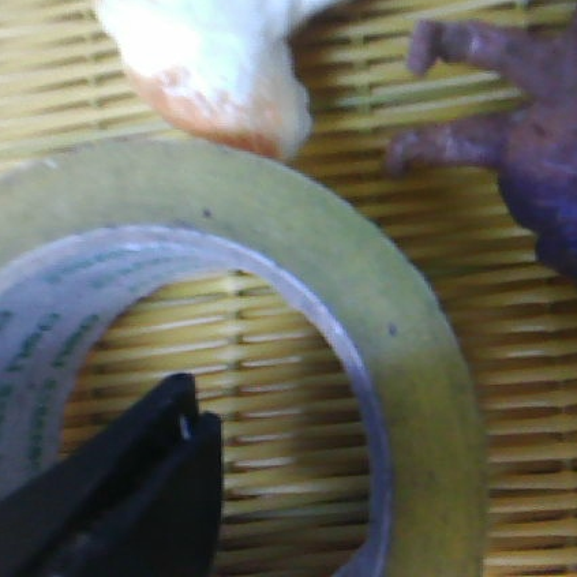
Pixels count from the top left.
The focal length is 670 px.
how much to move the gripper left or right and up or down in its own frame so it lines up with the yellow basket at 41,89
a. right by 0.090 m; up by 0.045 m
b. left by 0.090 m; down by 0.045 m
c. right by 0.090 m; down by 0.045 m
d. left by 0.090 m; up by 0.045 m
d
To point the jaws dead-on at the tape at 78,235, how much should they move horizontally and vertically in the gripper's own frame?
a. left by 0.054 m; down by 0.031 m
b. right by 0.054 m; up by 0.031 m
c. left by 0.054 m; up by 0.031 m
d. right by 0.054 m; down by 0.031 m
c
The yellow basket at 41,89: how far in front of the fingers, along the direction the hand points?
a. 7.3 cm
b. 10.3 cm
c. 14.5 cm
a
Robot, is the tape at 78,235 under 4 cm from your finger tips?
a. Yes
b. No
b
